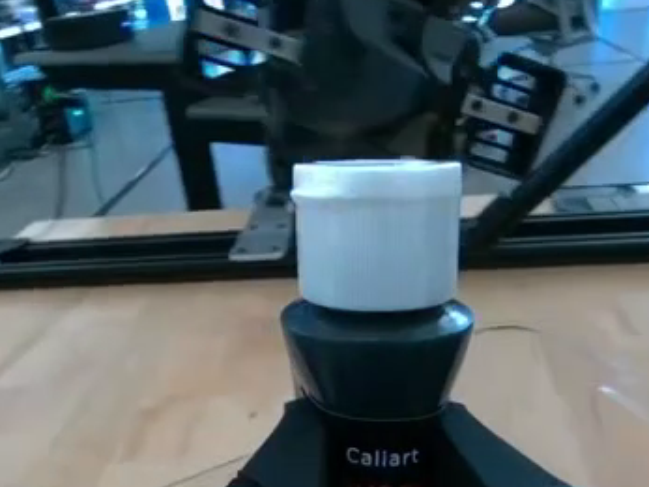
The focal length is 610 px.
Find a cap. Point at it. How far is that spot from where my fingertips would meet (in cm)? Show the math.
Where the fingertips would meet: pixel (379, 425), depth ≈ 11.0 cm
Cap: pixel (378, 206), depth ≈ 8.2 cm
Forward = object depth − fingertip depth = 8.2 − 11.0 = -2.8 cm
Right of the fingertips ≈ -0.3 cm
Down from the fingertips ≈ -3.4 cm
Total distance = √(forward² + right² + down²) = √((-2.8)² + (-0.3)² + (-3.4)²) = 4.4 cm
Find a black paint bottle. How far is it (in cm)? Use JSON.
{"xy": [378, 323], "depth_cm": 8.6}
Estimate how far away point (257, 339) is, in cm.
47.1
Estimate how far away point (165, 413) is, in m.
0.406
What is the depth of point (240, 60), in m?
0.267
